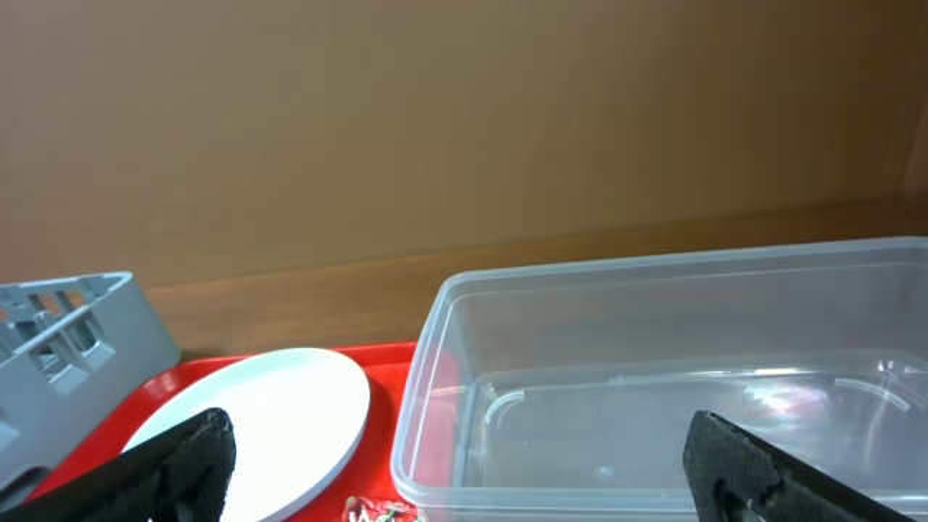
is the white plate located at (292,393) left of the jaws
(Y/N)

Y

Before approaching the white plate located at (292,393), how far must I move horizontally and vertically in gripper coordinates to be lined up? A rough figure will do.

14 cm left, then 20 cm down

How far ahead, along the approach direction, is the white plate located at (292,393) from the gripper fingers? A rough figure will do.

24 cm

